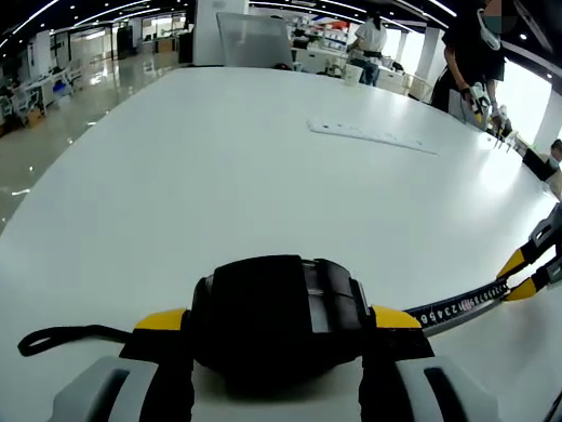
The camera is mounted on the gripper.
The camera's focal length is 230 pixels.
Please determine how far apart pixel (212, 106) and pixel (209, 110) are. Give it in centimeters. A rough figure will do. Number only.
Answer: 3
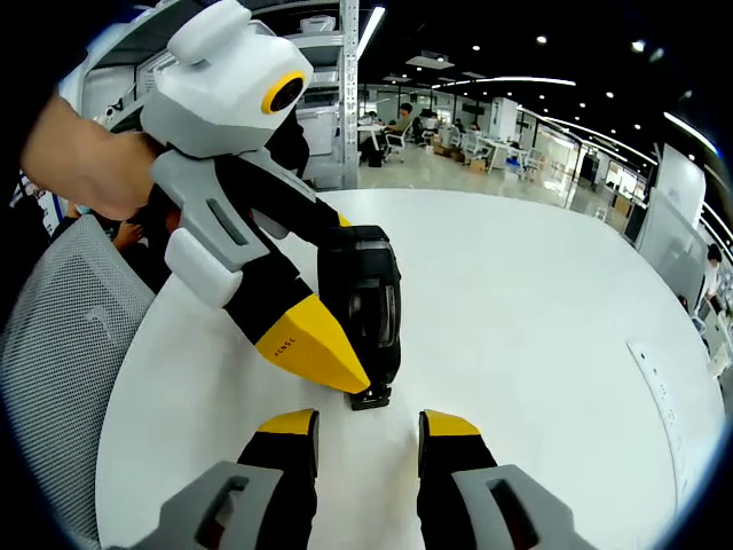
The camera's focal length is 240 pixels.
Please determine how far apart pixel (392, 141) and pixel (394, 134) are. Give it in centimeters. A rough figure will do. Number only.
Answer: 28
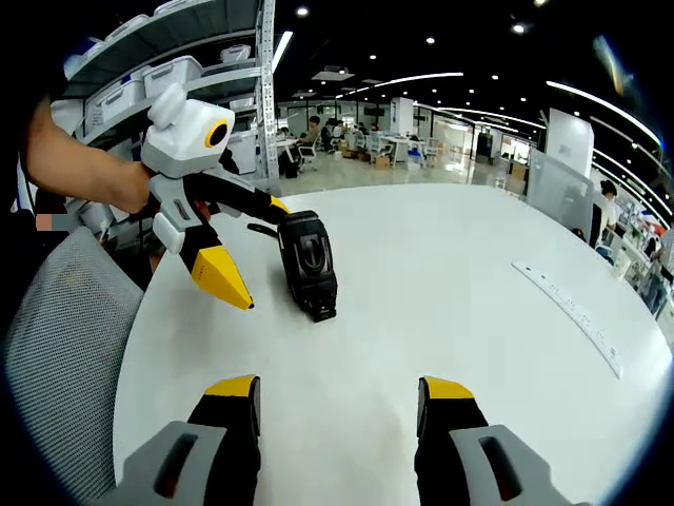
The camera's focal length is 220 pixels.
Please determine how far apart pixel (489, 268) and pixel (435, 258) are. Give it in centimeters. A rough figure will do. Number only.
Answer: 9
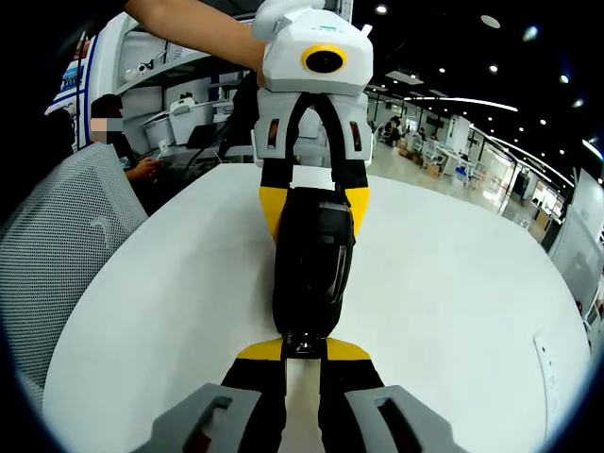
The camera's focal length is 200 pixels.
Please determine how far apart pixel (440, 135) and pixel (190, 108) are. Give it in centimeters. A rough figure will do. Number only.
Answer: 630
